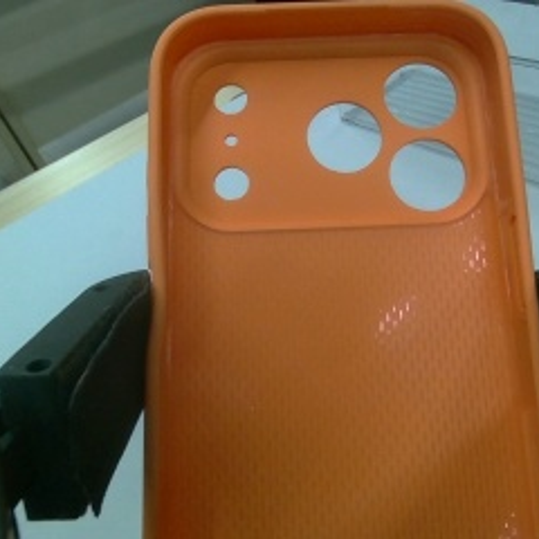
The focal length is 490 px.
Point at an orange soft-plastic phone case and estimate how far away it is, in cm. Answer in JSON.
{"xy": [349, 421], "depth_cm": 9.0}
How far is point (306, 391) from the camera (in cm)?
9.1
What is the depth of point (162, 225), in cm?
9.2
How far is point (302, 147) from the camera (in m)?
0.101
